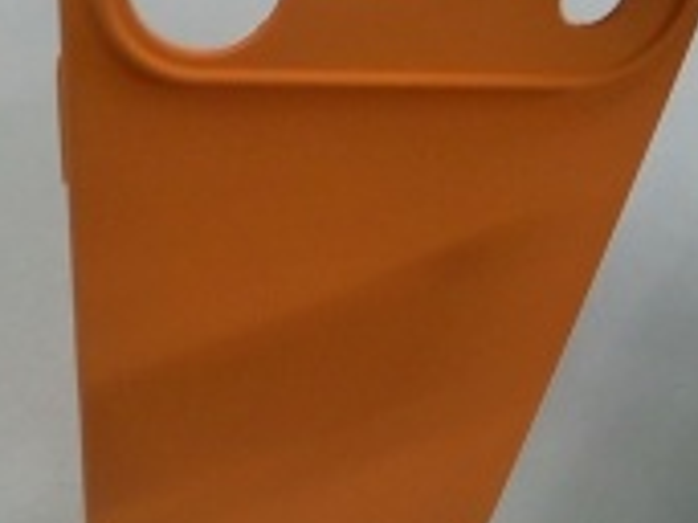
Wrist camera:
Operator: Find the real distance, not the image one, between the spot at (177, 288) and the spot at (279, 365). Use meters.
Robot: around 0.022 m
Operator: Which has the lower depth value, the spot at (646, 185) or the spot at (642, 496)?
Robot: the spot at (642, 496)
Operator: Please report the distance between the lens and the spot at (177, 288). Use meters.
Robot: around 0.120 m
Operator: Tell me if the spot at (651, 91) is beyond 0.14 m from the camera.
Robot: no
Operator: how far between the spot at (646, 185) and the spot at (504, 226)
Use meters.
Robot: around 0.225 m
Operator: Checking: how far is the spot at (504, 226) from my camera right now? Use meters.
Robot: around 0.125 m
Operator: I'd like the distance from the camera to the spot at (279, 365). Use meters.
Robot: around 0.134 m
Operator: Is the spot at (316, 328) less than 0.1 m out from the lens?
Robot: no
